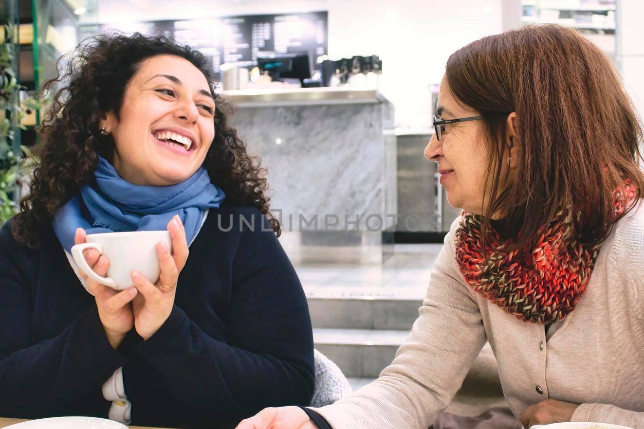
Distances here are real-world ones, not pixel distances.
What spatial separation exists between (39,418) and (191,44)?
93cm

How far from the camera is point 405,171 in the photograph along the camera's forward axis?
7301 millimetres

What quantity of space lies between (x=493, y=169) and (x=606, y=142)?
0.17m

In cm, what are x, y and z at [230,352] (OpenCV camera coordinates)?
(-17, 25, 119)

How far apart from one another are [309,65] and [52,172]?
14.4 ft

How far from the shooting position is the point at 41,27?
11.3 feet

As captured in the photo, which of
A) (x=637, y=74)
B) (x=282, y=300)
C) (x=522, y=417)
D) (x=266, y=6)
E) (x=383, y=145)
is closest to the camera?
(x=522, y=417)

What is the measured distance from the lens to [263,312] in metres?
1.29

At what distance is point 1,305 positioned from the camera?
126cm

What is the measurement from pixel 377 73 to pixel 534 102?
451 cm

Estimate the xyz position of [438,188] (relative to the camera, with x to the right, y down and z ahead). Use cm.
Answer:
(131, -29, 729)

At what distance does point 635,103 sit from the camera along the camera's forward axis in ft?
3.81

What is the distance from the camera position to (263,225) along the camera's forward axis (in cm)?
142

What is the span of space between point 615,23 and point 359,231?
2514 millimetres

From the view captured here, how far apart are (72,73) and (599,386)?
1301 millimetres

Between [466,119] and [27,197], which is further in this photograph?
[27,197]

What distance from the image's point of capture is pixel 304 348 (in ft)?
4.18

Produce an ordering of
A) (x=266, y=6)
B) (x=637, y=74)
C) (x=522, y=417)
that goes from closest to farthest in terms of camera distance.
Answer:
(x=522, y=417) → (x=637, y=74) → (x=266, y=6)

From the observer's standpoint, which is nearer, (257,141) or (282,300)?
(282,300)

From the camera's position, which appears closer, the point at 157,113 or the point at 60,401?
the point at 60,401

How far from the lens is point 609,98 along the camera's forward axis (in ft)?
3.28

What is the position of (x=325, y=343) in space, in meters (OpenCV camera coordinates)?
(0.02, 0.70, 3.53)

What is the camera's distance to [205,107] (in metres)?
1.47
